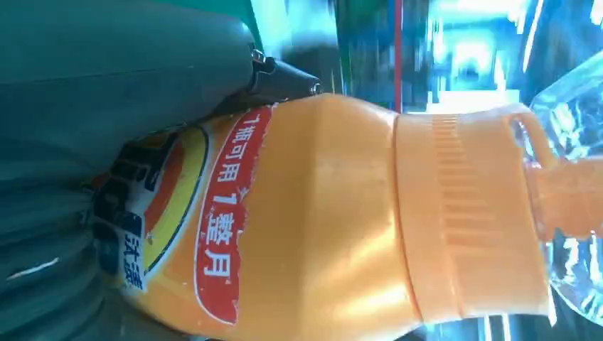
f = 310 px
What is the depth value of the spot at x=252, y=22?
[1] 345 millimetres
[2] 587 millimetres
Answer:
2
